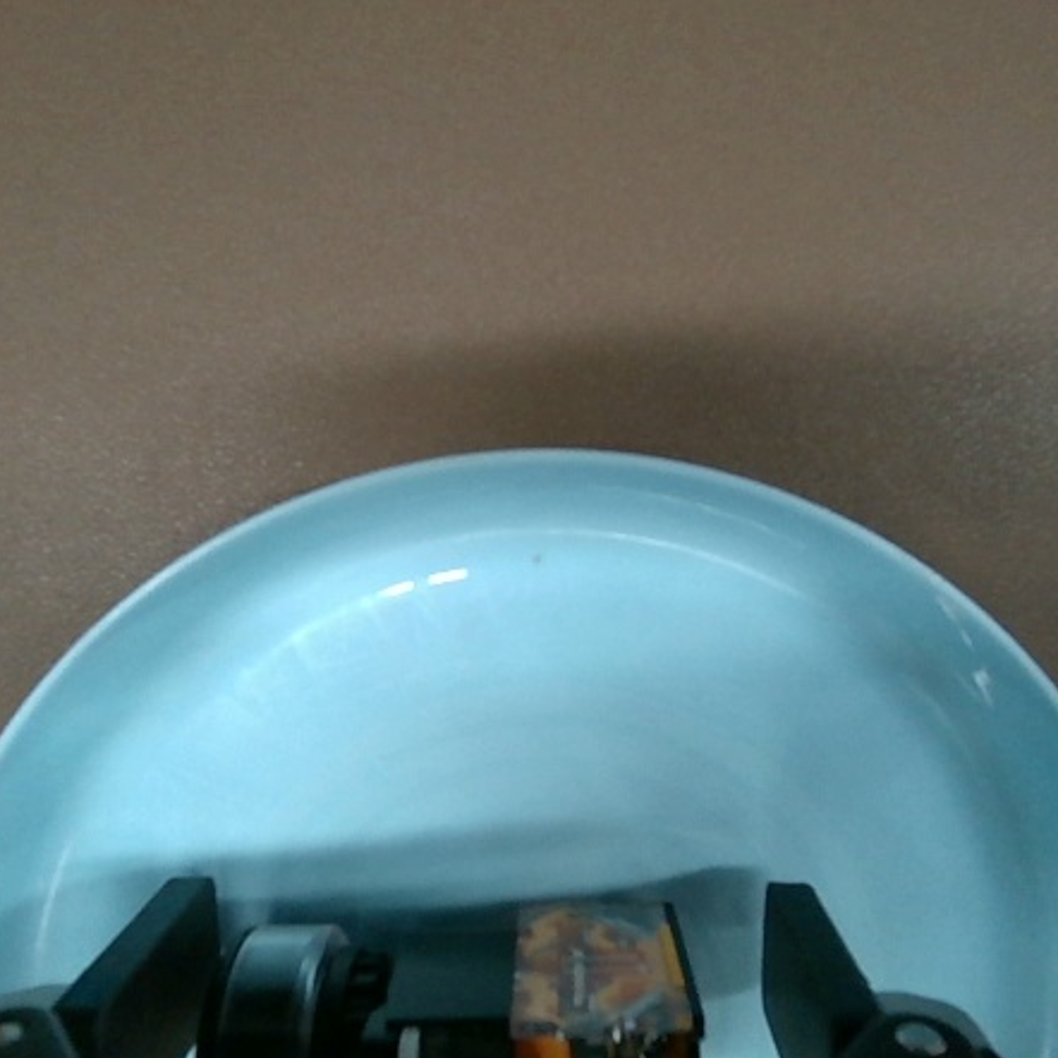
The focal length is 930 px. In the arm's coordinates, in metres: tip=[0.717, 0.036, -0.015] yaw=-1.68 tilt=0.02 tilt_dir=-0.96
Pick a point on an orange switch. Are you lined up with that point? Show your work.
Orange switch: pixel (602, 980)
Going straight down, the gripper lands at: (490, 933)
Offset right in the picture ≈ 0.017 m
Offset up in the picture ≈ 0.010 m (measured in the arm's xy plane; from this camera angle, the point appears below the landing spot)
Picture right, in the arm's axes = (cos(yaw), sin(yaw)) = (cos(-1.68), sin(-1.68)) = (-0.109, -0.994)
Picture up, in the arm's axes = (-sin(yaw), cos(yaw)) = (0.994, -0.109)
Move = offset right × picture right + offset up × picture up = 0.017 × (-0.109, -0.994) + 0.010 × (0.994, -0.109) = (0.008, -0.018) m
Target = tip + move = (0.717, 0.036) + (0.008, -0.018) = (0.725, 0.018) m
Length of the move = √(0.008² + (-0.018)²) = 0.01970 m
Lined up (within 0.02 m)? 0.01970 < 0.02, so yes
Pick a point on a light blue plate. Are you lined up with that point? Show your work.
Light blue plate: pixel (566, 621)
Going straight down, the gripper lands at: (490, 933)
Offset right in the picture ≈ 0.014 m
Offset up in the picture ≈ 0.058 m
Picture right, in the arm's axes = (cos(yaw), sin(yaw)) = (cos(-1.68), sin(-1.68)) = (-0.109, -0.994)
Picture up, in the arm's axes = (-sin(yaw), cos(yaw)) = (0.994, -0.109)
Move = offset right × picture right + offset up × picture up = 0.014 × (-0.109, -0.994) + 0.058 × (0.994, -0.109) = (0.056, -0.020) m
Target = tip + move = (0.717, 0.036) + (0.056, -0.020) = (0.773, 0.016) m
Length of the move = √(0.056² + (-0.020)²) = 0.059 m
Lined up (within 0.02 m)? 0.059 ≥ 0.02, so no
